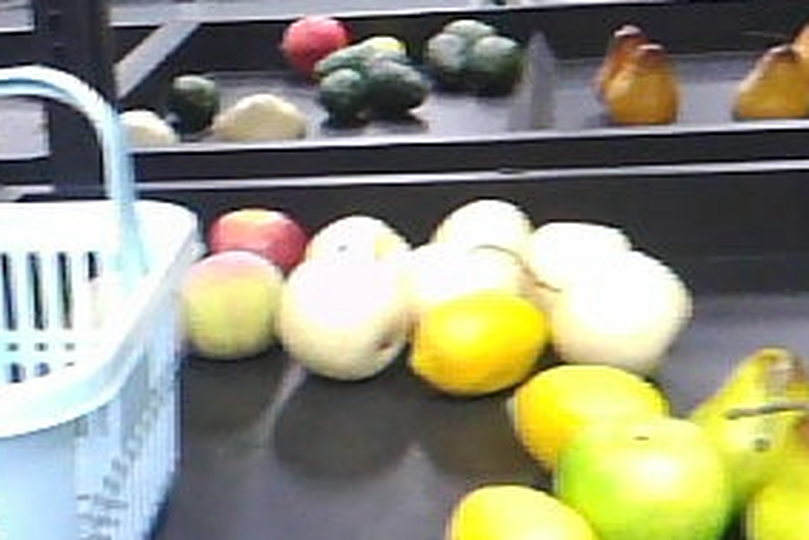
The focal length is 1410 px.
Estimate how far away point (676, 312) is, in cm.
85.8
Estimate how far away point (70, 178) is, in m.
1.173
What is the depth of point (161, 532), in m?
0.738
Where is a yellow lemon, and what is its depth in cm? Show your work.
Position in the image: (558, 401)
Opposite edges: (519, 434), (638, 376)
Span in pixels = √((638 - 519)² + (434 - 376)²) = 132 px
Real span ≈ 6.8 cm
Distance from the camera = focal length · real span / span in pixels = 1410 · 6.8 / 132 = 72.6 cm
